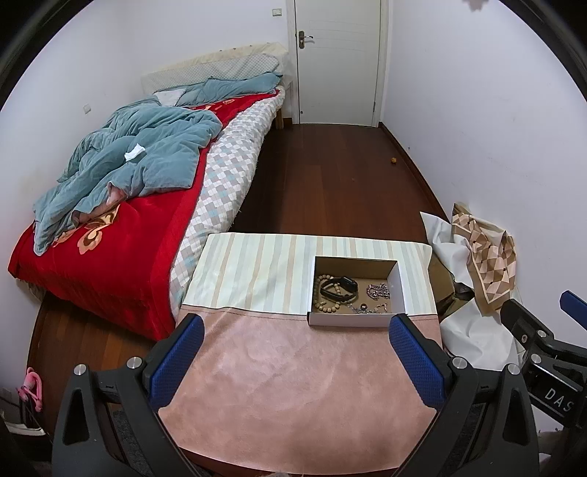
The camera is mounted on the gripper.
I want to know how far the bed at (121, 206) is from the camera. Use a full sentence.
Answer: The bed at (121, 206) is at a depth of 61.2cm.
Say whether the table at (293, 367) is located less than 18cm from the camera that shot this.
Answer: no
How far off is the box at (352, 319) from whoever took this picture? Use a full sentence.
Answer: Relative to the camera, the box at (352, 319) sits at a depth of 38.4cm.
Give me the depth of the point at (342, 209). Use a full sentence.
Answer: From the lens, the point at (342, 209) is about 129.1cm away.
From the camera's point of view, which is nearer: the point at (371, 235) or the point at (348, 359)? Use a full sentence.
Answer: Checking the point at (371, 235) against the point at (348, 359), the one with less depth is the point at (348, 359).
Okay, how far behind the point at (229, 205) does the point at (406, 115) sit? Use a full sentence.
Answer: Relative to the camera, the point at (406, 115) is deeper than the point at (229, 205) by 78.7cm.
